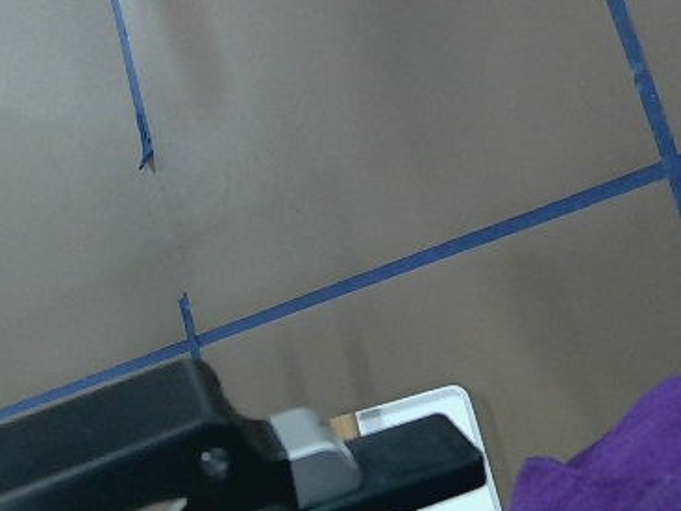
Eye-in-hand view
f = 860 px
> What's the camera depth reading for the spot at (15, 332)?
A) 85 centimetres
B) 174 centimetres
A)
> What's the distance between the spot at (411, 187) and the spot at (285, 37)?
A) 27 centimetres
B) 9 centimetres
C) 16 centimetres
C)
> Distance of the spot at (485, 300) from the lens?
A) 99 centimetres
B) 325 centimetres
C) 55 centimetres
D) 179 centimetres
C)
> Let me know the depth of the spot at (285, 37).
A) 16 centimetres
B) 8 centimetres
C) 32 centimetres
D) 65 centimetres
D)
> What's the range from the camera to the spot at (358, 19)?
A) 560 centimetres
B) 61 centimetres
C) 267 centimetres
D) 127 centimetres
B)
